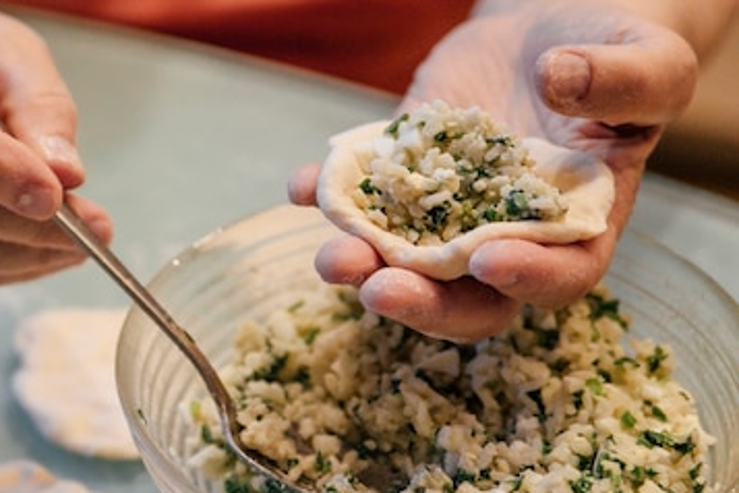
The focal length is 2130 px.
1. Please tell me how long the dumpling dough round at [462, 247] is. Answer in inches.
about 3.5 inches
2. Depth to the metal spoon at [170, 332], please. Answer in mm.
about 651 millimeters
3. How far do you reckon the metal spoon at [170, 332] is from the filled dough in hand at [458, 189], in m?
about 0.098 meters
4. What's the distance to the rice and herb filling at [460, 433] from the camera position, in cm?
about 62.0 centimeters
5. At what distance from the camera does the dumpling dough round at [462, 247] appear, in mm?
about 608 millimeters
